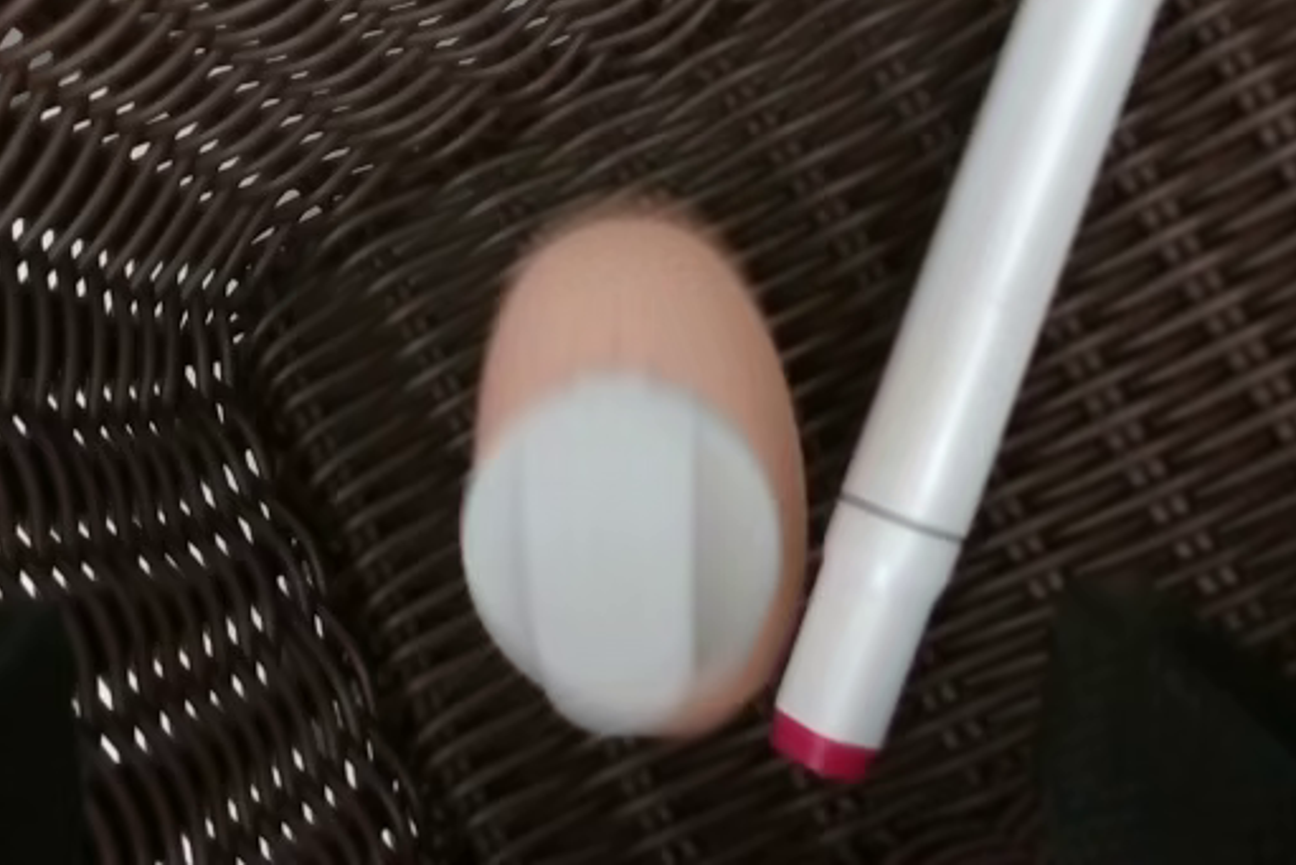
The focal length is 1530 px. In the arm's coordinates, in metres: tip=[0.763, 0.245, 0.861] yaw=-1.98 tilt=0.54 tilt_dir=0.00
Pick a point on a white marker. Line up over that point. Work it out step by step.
White marker: at (1005, 244)
Where the gripper would land: (712, 521)
Error right in the image ≈ 0.044 m
Error up in the image ≈ 0.040 m
Image right, in the arm's axes = (cos(yaw), sin(yaw)) = (cos(-1.98), sin(-1.98)) = (-0.398, -0.917)
Image up, in the arm's axes = (-sin(yaw), cos(yaw)) = (0.917, -0.398)
Move = error right · image right + error up · image up = 0.044 · (-0.398, -0.917) + 0.040 · (0.917, -0.398) = (0.019, -0.056) m
Target = tip + move = (0.763, 0.245) + (0.019, -0.056) = (0.782, 0.189) m
Distance to move = √(0.019² + (-0.056)²) = 0.059 m
Lined up before moving (within 0.02 m)? 0.059 ≥ 0.02, so no
